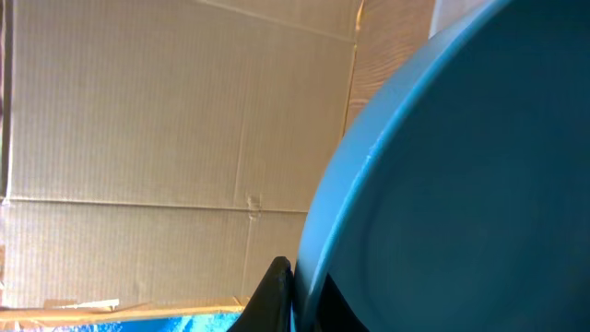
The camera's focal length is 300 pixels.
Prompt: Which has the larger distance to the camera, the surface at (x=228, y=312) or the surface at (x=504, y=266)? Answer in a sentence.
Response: It's the surface at (x=228, y=312).

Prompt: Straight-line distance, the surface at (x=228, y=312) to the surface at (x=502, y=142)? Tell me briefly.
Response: approx 658 mm

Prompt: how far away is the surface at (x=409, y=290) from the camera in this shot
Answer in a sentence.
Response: Its depth is about 127 mm.

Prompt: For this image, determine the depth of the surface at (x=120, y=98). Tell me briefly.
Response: Roughly 511 mm.

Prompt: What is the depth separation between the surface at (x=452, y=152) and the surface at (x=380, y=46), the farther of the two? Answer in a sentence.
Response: Depth difference is 456 mm.

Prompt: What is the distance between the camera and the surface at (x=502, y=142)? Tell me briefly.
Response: 116 mm from the camera.

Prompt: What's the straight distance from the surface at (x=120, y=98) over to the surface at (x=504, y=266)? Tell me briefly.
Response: Straight line: 571 mm.

